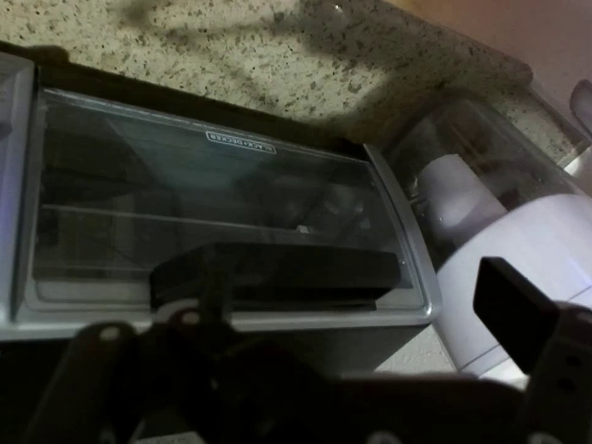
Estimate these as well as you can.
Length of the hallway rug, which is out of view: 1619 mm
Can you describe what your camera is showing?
A Black+Decker toaster oven with a glass door and a dark handle sits on a speckled counter, next to a white appliance with a clear container, with dark gripper parts in the foreground.
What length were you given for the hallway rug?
The hallway rug's length was given as 1619 mm.
Depth reading at the black bar handle @ (296,269), in millimetres?
245
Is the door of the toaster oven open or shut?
The toaster oven door is shut.
